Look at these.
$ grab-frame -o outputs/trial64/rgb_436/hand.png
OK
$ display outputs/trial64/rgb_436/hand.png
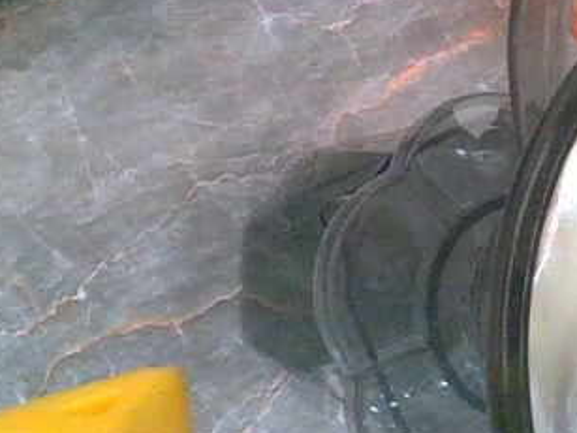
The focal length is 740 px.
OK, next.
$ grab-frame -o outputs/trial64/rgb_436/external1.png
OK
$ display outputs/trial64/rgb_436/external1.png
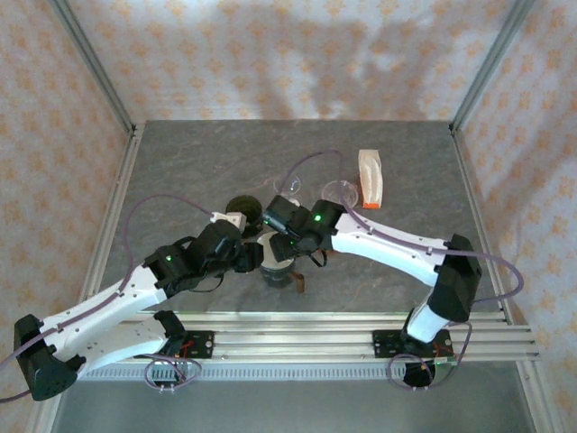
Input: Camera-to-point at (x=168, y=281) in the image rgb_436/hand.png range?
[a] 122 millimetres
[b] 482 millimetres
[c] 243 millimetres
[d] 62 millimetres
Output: c
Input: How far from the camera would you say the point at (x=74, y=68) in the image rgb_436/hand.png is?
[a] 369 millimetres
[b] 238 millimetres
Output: b
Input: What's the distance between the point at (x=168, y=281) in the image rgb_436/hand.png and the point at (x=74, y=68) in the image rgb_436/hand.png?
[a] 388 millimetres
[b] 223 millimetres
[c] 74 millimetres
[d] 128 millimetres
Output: c
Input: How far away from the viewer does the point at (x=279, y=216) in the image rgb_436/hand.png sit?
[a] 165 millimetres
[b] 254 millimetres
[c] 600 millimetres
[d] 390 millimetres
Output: b
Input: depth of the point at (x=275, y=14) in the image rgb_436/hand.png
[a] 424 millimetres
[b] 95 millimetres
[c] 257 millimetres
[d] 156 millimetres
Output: c
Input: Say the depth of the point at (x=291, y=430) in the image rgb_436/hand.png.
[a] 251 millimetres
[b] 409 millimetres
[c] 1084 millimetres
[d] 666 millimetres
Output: a
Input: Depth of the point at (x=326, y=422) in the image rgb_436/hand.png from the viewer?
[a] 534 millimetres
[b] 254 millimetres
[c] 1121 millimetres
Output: b
